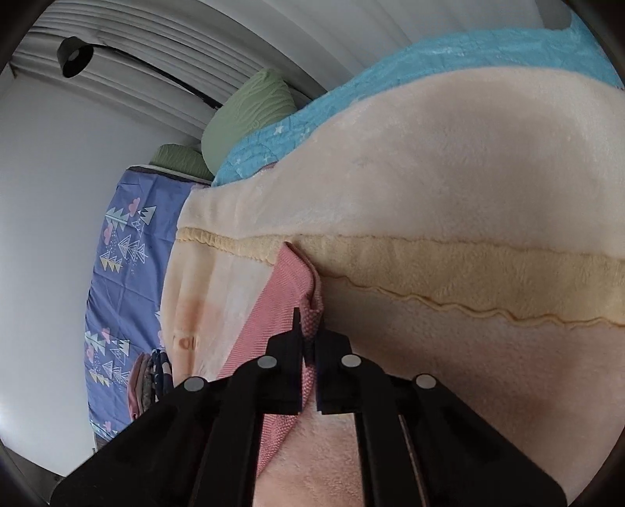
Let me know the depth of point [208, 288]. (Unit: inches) I'd say 17.0 inches.
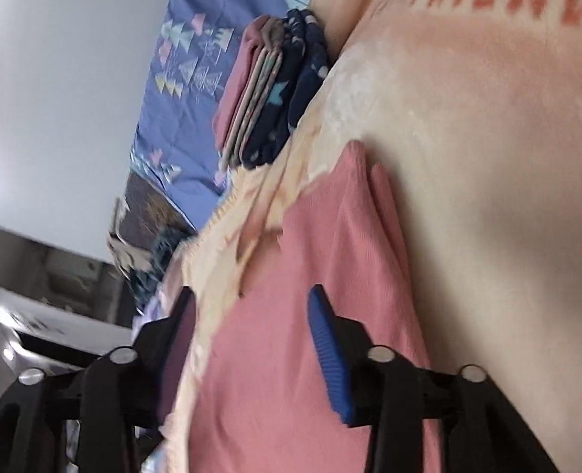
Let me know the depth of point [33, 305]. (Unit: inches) I'd say 94.5 inches.
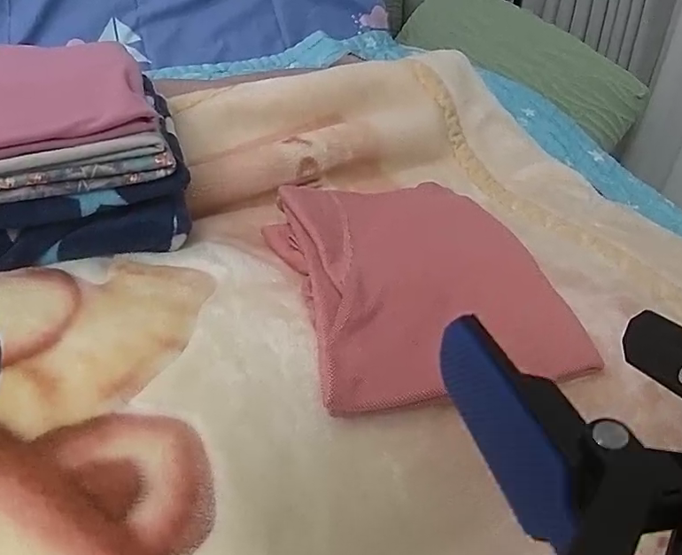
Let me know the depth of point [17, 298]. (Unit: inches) I'd say 13.0 inches.
